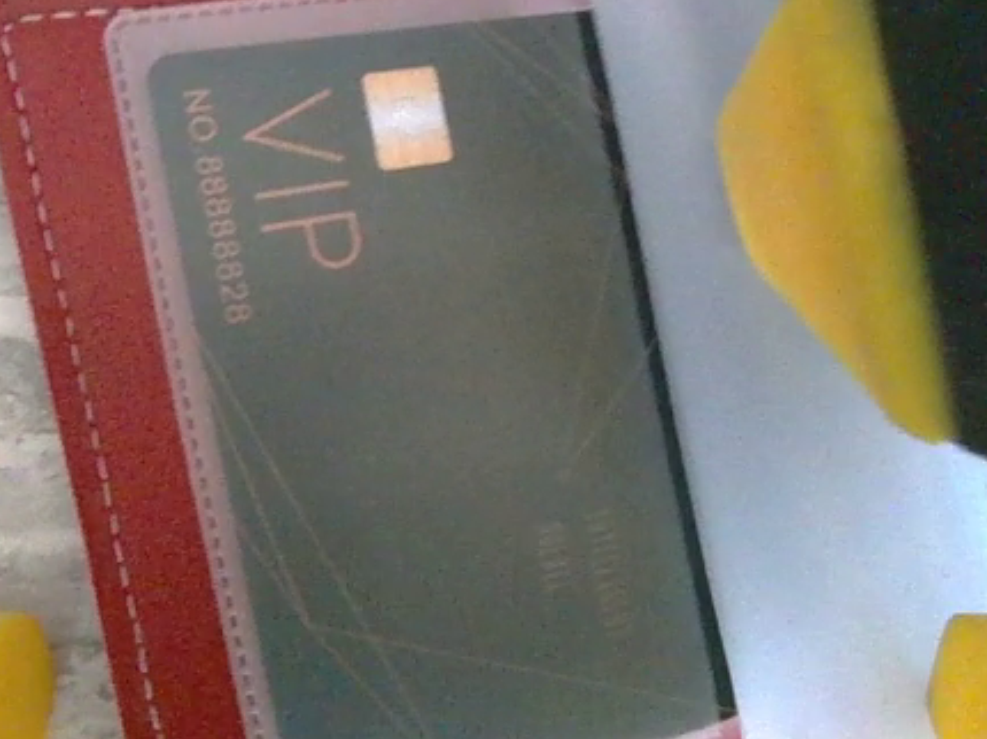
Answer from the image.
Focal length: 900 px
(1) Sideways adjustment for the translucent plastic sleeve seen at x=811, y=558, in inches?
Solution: Right by 1.5 inches
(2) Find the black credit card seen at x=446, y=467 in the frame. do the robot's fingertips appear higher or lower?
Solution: Lower
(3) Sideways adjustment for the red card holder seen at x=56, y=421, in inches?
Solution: Left by 1.9 inches
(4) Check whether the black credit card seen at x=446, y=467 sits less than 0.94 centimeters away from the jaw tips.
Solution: No
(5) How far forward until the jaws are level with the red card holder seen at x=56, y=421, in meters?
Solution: 0.014 meters
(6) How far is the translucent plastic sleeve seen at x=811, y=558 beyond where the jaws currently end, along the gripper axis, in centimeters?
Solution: 1.8 centimeters
